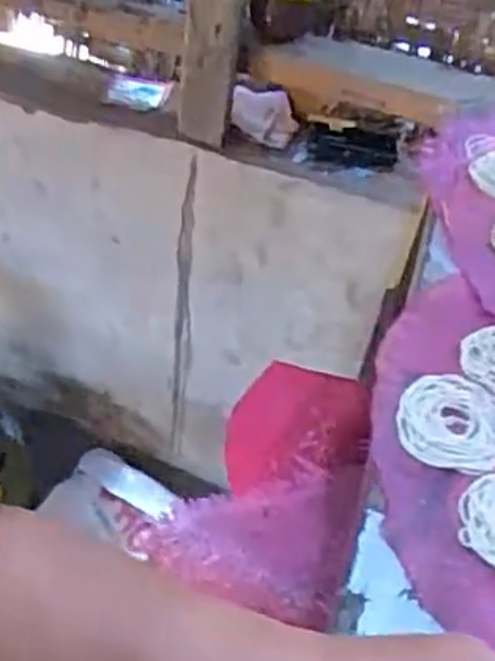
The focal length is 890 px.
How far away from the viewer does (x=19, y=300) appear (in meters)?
1.414

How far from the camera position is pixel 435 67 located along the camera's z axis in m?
1.107

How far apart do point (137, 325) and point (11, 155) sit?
0.316m

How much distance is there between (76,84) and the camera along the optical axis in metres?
1.192

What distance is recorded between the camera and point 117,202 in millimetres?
1209

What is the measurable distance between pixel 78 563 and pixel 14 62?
3.225 ft

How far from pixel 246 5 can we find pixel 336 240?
0.982 feet

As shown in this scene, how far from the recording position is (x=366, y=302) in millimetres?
1189

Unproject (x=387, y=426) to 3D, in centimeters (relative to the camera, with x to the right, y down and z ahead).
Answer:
(8.4, 5.9, 55.0)

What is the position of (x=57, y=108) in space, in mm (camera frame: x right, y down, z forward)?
(-250, -291, 1162)

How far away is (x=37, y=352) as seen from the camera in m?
1.494

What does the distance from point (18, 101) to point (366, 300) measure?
527 mm

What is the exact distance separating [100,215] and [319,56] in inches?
14.47

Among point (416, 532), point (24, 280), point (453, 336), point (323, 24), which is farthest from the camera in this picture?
point (24, 280)

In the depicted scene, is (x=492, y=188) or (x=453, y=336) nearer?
(x=453, y=336)

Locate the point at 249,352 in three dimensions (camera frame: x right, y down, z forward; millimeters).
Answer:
(2, 33, 1331)

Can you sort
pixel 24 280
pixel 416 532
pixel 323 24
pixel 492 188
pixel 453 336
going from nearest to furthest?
pixel 416 532 → pixel 453 336 → pixel 492 188 → pixel 323 24 → pixel 24 280

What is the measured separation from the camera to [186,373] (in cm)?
139.3

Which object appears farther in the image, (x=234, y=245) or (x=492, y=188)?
(x=234, y=245)

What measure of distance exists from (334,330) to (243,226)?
0.210 meters

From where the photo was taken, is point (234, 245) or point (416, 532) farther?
point (234, 245)

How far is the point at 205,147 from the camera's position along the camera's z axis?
110.2cm

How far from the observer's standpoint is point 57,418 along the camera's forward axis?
1608 mm
